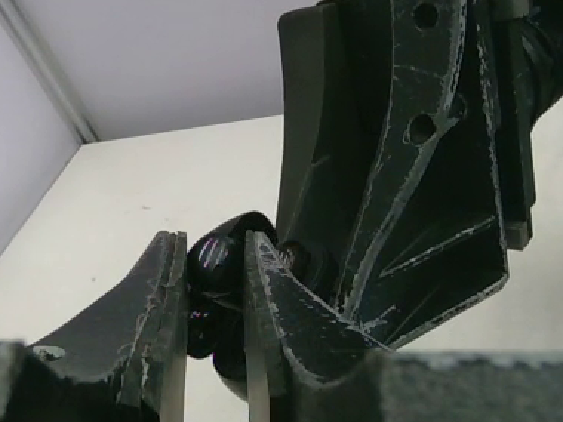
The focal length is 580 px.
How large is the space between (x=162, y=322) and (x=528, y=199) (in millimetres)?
150

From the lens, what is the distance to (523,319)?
45.7cm

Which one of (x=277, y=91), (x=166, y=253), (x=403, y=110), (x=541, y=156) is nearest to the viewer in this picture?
(x=166, y=253)

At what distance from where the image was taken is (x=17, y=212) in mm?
790

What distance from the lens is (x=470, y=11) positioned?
167 millimetres

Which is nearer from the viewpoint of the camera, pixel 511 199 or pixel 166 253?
pixel 166 253

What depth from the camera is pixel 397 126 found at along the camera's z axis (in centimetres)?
17.7

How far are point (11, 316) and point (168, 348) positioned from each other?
2.040ft

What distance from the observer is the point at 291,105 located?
8.10 inches

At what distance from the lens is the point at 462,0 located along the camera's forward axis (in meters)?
0.16

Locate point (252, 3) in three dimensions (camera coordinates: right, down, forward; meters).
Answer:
(-0.036, -0.259, 0.712)

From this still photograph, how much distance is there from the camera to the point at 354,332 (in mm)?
88

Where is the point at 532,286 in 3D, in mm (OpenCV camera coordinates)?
(192, 58, 475)

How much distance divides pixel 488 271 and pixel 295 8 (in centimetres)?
57.5

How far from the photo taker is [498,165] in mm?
200

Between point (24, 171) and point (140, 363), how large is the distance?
32.16 inches

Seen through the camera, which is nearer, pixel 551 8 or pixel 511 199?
pixel 511 199

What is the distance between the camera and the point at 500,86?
189 millimetres

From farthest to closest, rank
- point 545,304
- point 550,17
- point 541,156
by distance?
point 541,156
point 545,304
point 550,17

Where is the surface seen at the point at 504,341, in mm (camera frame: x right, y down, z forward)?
(161, 94, 449)

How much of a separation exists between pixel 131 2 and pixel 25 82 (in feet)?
0.69

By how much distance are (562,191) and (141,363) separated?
1.736 feet
